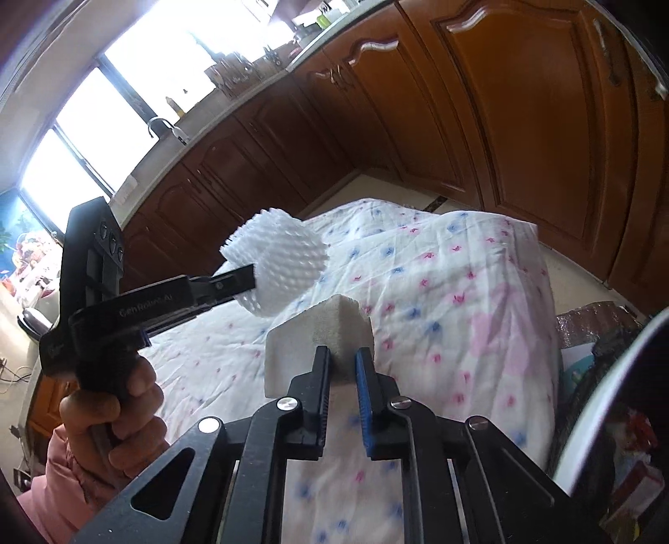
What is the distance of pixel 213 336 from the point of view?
301mm

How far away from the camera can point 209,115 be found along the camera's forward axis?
1221 millimetres

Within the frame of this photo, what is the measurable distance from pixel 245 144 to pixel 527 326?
52.78 inches

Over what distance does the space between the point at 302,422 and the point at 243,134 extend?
4.416ft

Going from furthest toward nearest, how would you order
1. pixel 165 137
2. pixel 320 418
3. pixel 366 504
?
pixel 165 137, pixel 366 504, pixel 320 418

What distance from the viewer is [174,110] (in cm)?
114.6

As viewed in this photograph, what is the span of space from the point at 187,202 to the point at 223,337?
1.156 meters

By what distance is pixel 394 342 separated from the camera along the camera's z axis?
0.165 meters

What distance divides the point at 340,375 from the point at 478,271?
4.60 inches

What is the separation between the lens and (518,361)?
0.114 metres

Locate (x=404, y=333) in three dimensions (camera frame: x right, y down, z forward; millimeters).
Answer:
(43, 31, 165)

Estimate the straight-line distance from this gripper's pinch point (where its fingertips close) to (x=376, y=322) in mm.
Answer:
60

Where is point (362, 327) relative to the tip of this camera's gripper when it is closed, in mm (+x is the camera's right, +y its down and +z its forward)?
(11, -15, 8)

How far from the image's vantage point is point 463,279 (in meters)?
0.162

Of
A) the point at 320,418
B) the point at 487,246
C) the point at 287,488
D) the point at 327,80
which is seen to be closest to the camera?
the point at 320,418

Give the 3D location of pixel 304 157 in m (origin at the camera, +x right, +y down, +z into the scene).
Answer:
(-0.186, -0.685, 1.236)

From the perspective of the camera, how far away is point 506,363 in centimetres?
11.7

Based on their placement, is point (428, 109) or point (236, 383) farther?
point (428, 109)

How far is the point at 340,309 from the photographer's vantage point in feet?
0.433

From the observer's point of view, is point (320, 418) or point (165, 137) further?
point (165, 137)

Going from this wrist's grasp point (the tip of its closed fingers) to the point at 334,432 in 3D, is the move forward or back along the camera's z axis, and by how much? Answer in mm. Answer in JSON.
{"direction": "forward", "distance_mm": 20}

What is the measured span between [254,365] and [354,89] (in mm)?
938

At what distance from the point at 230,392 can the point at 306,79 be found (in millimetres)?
1246

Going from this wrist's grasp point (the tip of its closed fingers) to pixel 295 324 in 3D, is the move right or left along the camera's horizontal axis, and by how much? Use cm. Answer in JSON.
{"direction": "left", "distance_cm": 2.8}

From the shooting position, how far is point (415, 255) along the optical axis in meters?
0.199

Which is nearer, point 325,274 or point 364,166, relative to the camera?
point 325,274

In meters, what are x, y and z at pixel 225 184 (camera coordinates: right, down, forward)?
(-0.586, -0.522, 1.151)
